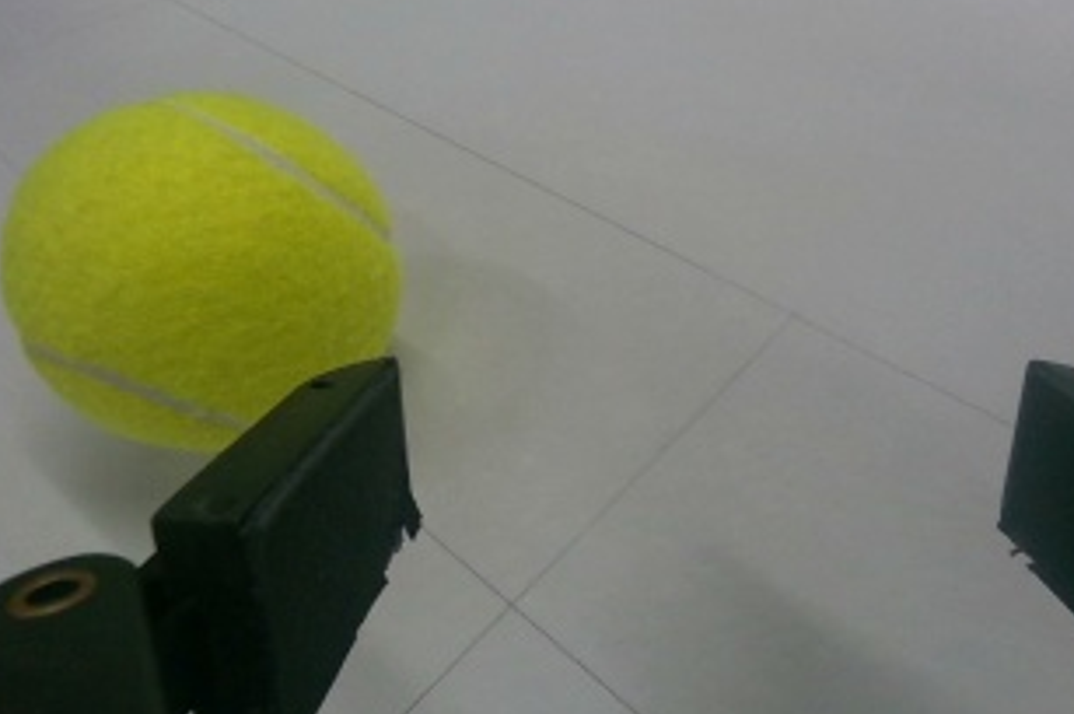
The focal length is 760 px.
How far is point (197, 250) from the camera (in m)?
0.118
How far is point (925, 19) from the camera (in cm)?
27.8
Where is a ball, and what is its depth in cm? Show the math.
Location: (197, 267)
Edges: (28, 358), (357, 166)
Apparent span = sqrt((357 - 28)**2 + (358 - 166)**2) = 381 px
Actual span ~ 6.2 cm
Distance = focal length * actual span / apparent span = 760 * 6.2 / 381 = 12.4 cm
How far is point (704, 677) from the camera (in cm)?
12.5
